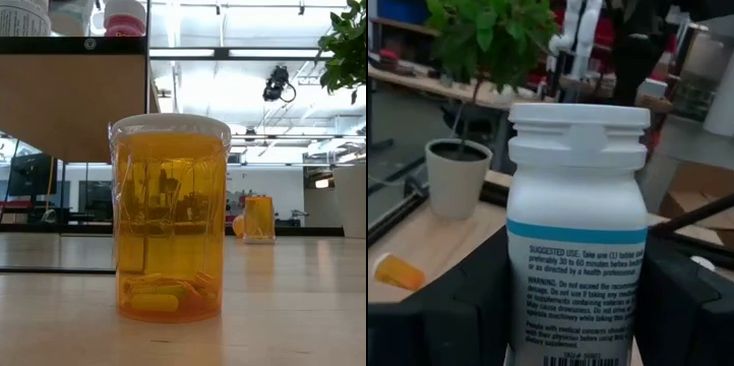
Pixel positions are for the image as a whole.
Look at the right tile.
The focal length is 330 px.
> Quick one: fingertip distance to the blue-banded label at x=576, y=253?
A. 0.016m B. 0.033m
B. 0.033m
